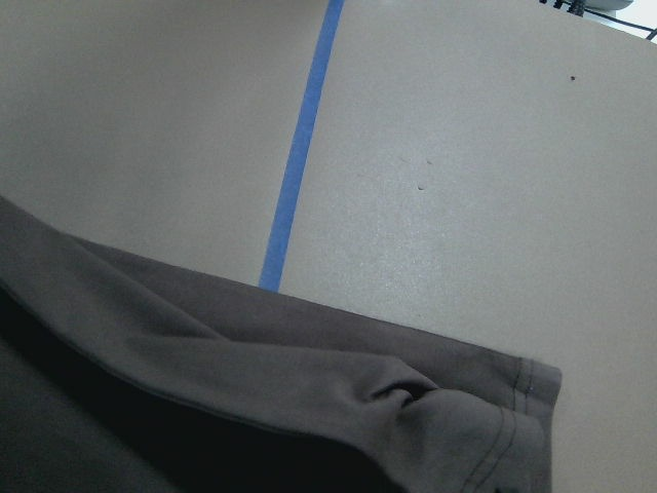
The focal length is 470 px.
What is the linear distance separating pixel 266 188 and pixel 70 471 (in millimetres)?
153

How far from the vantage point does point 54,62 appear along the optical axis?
0.26 meters

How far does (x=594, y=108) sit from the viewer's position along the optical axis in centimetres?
35.0

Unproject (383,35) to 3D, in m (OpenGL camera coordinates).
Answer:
(0.037, 0.145, -0.329)

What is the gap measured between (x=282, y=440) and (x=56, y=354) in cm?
9.9

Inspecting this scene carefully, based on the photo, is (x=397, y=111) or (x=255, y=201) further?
(x=397, y=111)

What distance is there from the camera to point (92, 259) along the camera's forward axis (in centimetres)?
21.5

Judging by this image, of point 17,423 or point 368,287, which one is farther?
point 368,287

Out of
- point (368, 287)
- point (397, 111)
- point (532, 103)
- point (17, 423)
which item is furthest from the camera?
point (532, 103)

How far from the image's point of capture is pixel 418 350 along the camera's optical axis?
23.4 cm

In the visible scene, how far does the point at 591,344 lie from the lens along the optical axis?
261 mm

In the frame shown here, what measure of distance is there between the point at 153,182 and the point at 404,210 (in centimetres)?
13.6

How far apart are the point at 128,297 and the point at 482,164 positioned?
0.22m

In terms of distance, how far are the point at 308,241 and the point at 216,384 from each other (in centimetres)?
8.7

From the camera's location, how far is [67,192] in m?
0.23

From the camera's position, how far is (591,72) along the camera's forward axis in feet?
1.20

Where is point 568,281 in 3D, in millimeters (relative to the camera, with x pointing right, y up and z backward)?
(139, -22, -276)

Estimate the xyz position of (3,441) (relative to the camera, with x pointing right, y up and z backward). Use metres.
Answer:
(-0.123, -0.074, -0.178)

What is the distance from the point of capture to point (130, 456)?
18.6cm

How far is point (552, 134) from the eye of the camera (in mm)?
327

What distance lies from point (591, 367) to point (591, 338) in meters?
0.02

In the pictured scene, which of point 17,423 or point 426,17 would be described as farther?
point 426,17

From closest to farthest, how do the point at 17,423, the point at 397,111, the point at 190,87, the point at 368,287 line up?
the point at 17,423 → the point at 368,287 → the point at 190,87 → the point at 397,111
